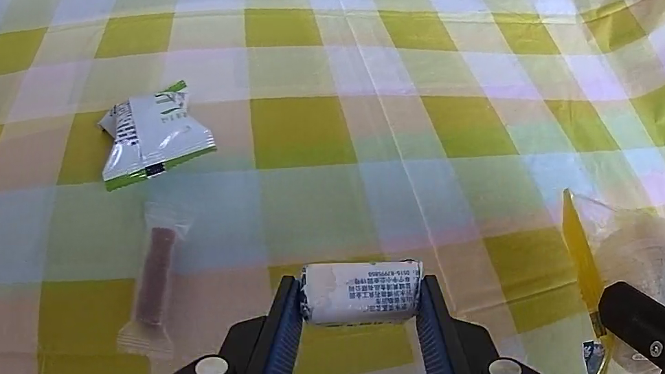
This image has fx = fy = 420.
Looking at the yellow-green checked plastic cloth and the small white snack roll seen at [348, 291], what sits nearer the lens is the small white snack roll.
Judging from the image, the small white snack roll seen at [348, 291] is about 3.2 cm long.
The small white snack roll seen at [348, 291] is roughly 1.6 cm across.
